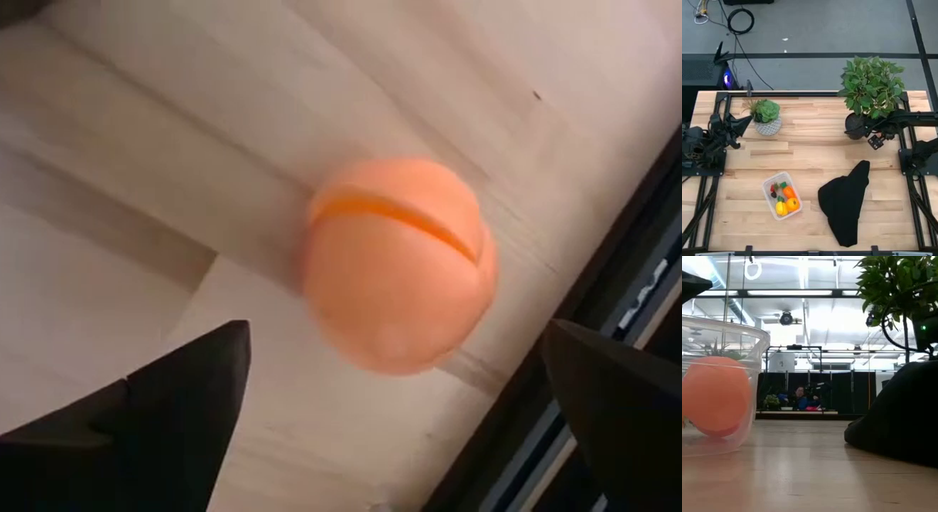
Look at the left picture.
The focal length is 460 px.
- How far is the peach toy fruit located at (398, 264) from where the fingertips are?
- 23 mm in a straight line.
